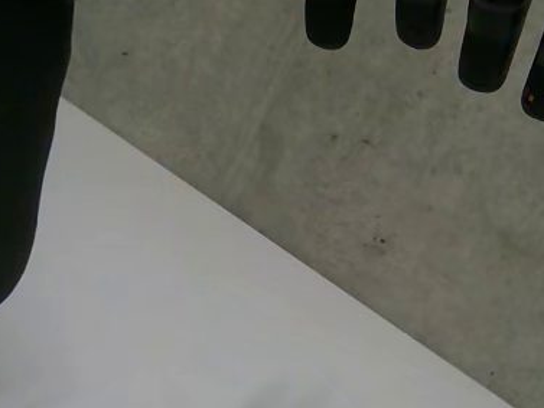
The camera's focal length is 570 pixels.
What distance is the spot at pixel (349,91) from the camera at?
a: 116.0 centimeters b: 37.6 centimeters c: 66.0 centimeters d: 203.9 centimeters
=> c
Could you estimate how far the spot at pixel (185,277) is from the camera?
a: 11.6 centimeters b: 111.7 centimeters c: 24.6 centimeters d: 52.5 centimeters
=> d
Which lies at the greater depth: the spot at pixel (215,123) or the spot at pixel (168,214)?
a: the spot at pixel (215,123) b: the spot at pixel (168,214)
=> a
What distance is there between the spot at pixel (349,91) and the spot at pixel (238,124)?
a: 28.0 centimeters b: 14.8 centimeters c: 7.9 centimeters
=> b
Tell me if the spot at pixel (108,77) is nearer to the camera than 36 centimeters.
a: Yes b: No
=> b
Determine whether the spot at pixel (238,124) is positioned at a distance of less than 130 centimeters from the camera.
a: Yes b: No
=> a
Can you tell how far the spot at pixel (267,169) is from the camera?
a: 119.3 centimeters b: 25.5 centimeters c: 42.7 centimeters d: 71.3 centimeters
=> d
